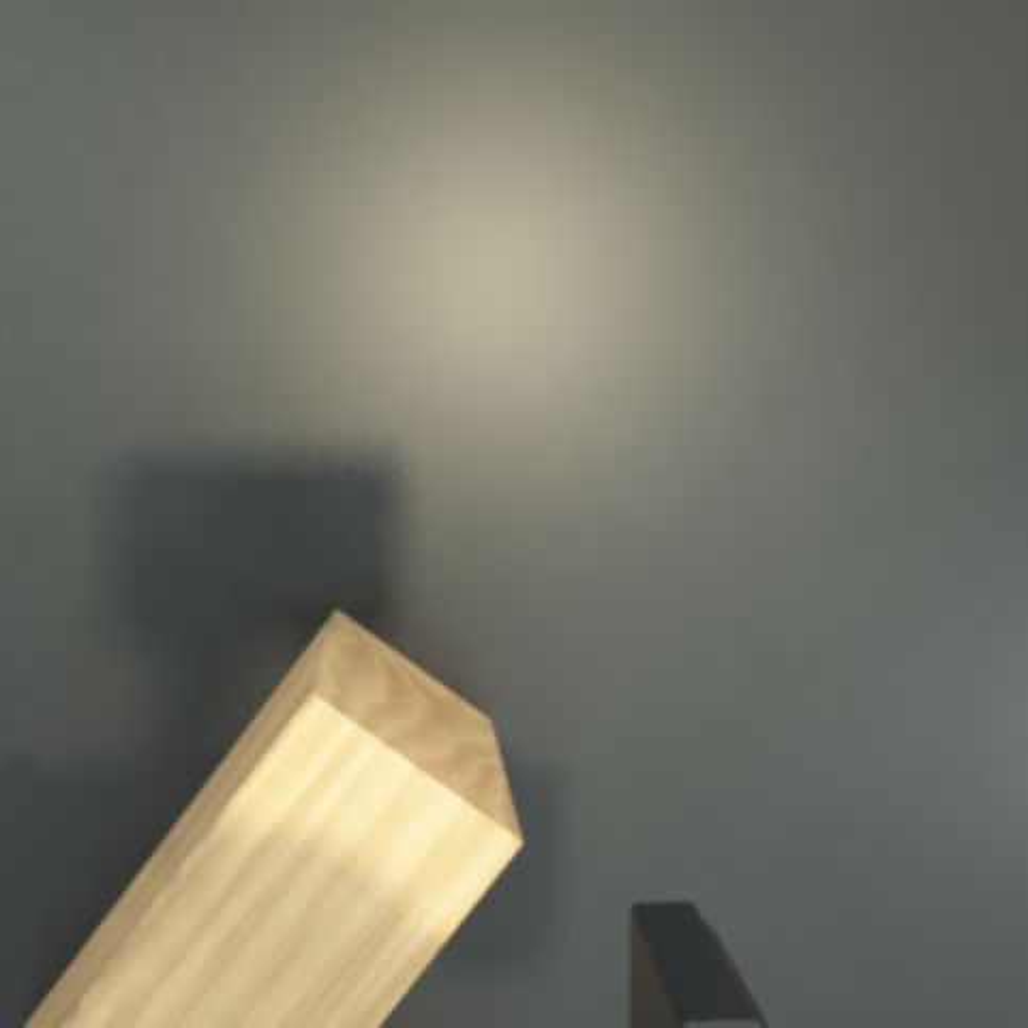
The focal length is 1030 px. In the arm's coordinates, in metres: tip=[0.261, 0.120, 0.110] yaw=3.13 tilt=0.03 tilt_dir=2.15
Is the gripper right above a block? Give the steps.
Block: pixel (309, 859)
Where the gripper would land: (292, 836)
Offset right in the picture ≈ 0.003 m
Offset up in the picture ≈ -0.004 m
Picture right, in the arm's axes = (cos(yaw), sin(yaw)) = (cos(3.13), sin(3.13)) = (-1.000, 0.012)
Picture up, in the arm's axes = (-sin(yaw), cos(yaw)) = (-0.012, -1.000)
Move = offset right * picture right + offset up * picture up = 0.003 * (-1.000, 0.012) + (-0.004) * (-0.012, -1.000) = (-0.003, 0.004) m
Target = tip + move = (0.261, 0.120) + (-0.003, 0.004) = (0.258, 0.124) m
Length of the move = sqrt((-0.003)^2 + 0.004^2) = 0.005 m
Lined up (within 0.02 m)? 0.005 < 0.02, so yes
